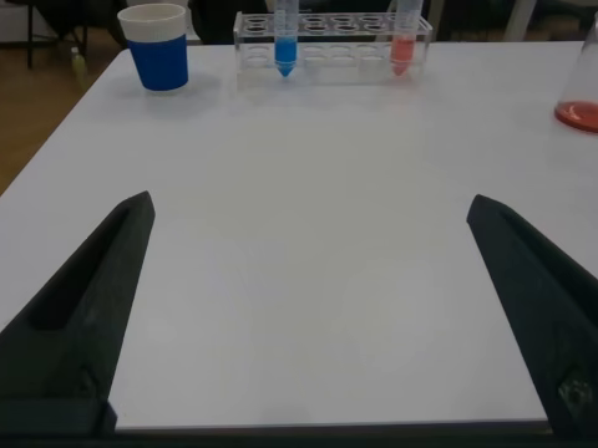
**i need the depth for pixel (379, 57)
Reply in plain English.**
Estimated at 54.5 cm.

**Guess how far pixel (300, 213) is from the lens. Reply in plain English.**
Looks like 33.4 cm.

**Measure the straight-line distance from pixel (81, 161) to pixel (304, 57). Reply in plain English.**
roughly 33.8 cm

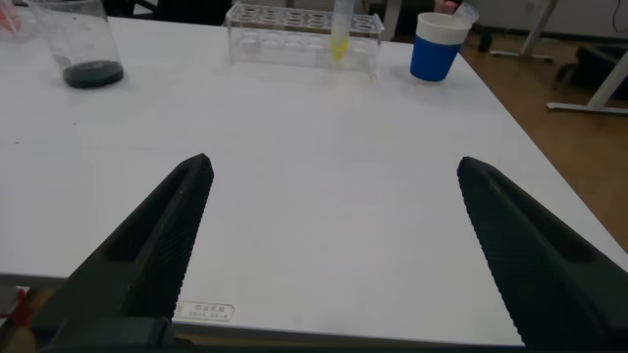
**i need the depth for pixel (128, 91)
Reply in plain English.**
Estimated at 43.1 cm.

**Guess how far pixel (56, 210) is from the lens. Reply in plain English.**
Looks like 27.1 cm.

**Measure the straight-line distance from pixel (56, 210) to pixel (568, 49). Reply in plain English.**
roughly 404.4 cm

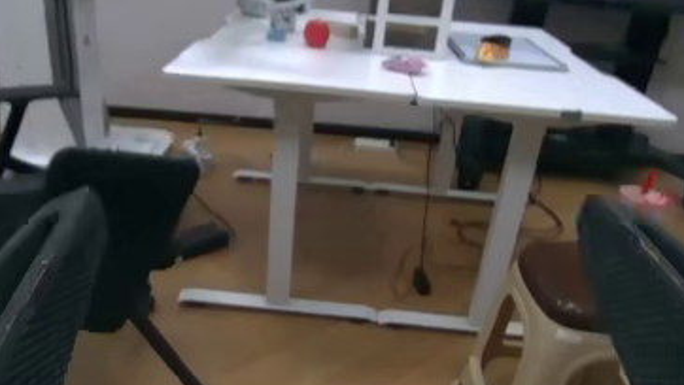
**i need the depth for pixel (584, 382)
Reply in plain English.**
Estimated at 154.0 cm.

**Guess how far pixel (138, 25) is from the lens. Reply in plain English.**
Looks like 309.1 cm.

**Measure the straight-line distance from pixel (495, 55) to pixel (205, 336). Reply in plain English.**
roughly 113.4 cm

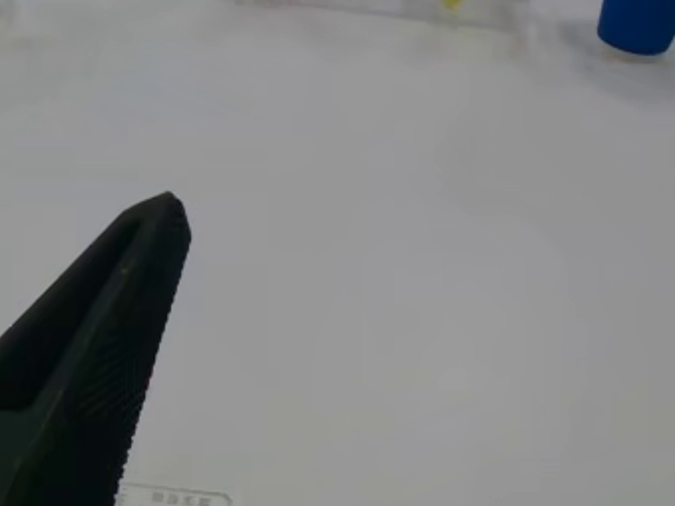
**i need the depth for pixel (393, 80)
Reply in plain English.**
Estimated at 44.8 cm.

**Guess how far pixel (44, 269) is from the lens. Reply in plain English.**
Looks like 30.1 cm.

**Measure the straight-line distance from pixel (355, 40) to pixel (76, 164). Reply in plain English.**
roughly 23.2 cm

